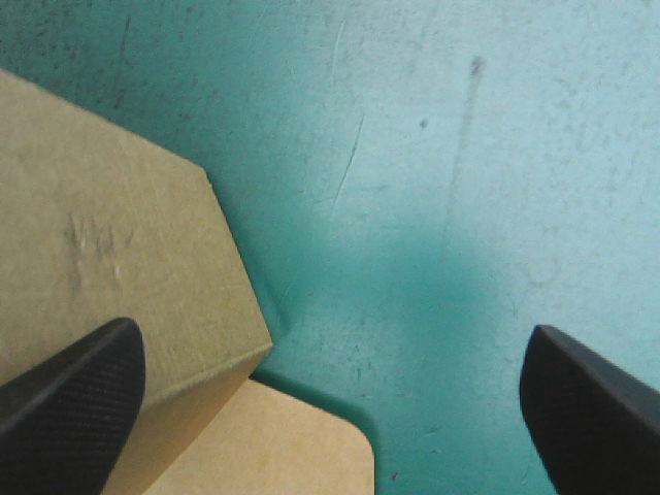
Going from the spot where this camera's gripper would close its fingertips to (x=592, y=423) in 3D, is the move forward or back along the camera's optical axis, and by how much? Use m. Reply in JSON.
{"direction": "back", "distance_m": 0.028}

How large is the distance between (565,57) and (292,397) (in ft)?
0.72

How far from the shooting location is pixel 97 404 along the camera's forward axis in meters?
0.10

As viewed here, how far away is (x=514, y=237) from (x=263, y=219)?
129 mm

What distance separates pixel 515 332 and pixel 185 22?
0.24 metres

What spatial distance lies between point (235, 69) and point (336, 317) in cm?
14.4

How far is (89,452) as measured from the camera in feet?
0.32

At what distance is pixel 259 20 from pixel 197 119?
63 millimetres

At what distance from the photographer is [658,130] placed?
9.42 inches

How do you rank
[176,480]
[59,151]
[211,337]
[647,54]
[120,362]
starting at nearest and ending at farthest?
[120,362], [59,151], [211,337], [647,54], [176,480]

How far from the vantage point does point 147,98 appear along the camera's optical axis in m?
0.29

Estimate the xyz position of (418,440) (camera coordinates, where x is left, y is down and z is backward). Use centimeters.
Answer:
(-4.5, 11.0, -25.9)

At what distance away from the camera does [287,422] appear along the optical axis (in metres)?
0.27

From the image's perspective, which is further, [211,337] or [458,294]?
[458,294]

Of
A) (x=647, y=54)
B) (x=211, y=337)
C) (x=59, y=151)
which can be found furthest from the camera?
(x=647, y=54)

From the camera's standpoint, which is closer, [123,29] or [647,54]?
[647,54]

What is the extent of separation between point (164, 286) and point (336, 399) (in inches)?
5.20

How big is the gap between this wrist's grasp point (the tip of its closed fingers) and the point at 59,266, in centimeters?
7.2

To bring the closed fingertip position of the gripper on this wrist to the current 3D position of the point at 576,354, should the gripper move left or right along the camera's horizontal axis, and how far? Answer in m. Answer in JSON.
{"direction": "right", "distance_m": 0.049}

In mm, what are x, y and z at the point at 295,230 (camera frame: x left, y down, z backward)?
(18, 4, -272)

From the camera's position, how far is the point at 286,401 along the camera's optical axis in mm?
270

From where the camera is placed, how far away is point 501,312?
0.25m

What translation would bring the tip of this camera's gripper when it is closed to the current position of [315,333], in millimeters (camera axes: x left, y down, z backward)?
(9, 26, -147)

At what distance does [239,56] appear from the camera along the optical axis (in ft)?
0.91

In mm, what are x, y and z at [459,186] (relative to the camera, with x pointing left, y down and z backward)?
(-65, -19, -256)

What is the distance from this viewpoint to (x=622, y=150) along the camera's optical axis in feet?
0.79

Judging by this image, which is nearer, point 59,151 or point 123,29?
point 59,151
